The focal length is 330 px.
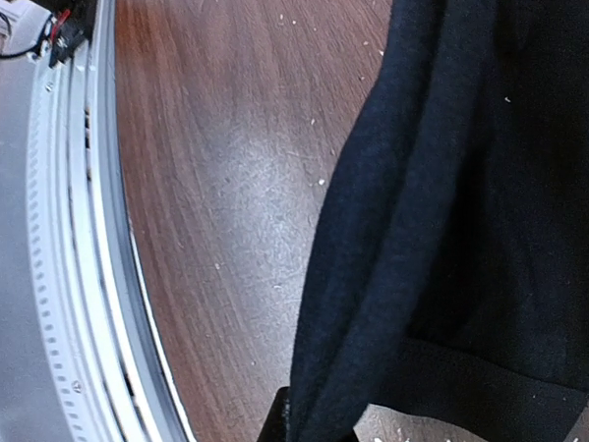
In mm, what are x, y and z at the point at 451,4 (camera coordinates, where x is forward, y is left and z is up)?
(120, -72, 101)

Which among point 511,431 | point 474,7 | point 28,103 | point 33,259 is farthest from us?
point 28,103

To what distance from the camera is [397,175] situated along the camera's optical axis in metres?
0.124

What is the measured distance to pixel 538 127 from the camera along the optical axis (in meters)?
0.103

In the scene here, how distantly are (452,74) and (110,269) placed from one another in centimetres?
22.0

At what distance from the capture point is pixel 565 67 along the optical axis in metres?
0.096

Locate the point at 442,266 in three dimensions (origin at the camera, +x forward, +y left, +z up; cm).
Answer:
(11.8, -5.7, -1.7)

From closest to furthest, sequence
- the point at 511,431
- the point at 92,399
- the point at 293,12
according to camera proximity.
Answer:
the point at 511,431 < the point at 293,12 < the point at 92,399

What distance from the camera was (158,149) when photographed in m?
0.184

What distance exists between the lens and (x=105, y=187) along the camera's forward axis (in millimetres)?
202

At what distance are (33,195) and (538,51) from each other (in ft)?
1.251

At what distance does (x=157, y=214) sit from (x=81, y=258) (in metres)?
0.088

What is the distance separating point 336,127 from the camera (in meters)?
0.143

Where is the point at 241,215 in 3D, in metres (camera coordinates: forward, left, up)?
(0.157, 0.025, 0.003)

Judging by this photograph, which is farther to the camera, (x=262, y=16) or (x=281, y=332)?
(x=262, y=16)

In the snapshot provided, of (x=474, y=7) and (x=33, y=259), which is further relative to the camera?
(x=33, y=259)

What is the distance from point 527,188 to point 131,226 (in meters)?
0.206

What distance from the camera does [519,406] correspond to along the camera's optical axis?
95 millimetres

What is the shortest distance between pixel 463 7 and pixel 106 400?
319 mm

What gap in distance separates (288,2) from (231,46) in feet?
0.136

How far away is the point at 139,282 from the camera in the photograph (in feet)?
0.597

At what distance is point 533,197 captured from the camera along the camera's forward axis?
103 millimetres
